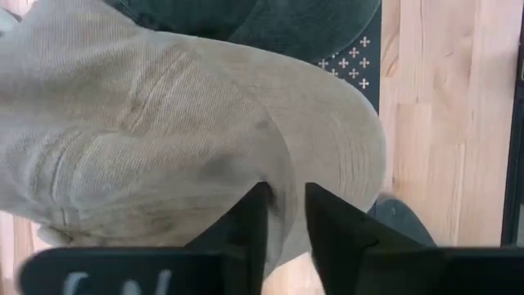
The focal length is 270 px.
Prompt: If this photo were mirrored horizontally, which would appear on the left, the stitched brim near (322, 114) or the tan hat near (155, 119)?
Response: The stitched brim

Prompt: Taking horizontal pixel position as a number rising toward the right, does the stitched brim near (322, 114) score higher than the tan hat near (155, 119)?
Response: Yes

